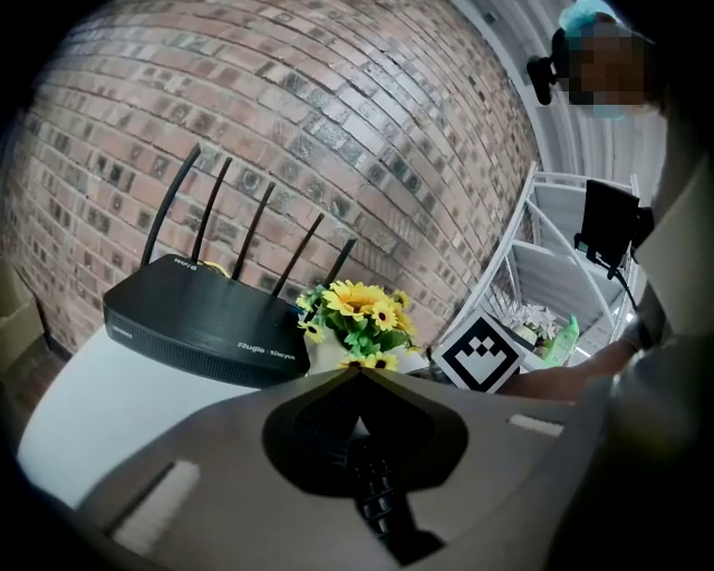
Q: How far is pixel (321, 143) from pixel (415, 386) in millimetres?
A: Roughly 432 millimeters in a straight line.
Q: Determine whether pixel (321, 143) is positioned farther from the camera than pixel (348, 276). Return a boolean.
A: false
Q: Depth of pixel (222, 161) from the viewer in millimetres?
A: Its depth is about 236 millimeters.
Q: Guess how far pixel (310, 131) is from the lens. Measure in millimetres.
A: 277 millimeters from the camera.
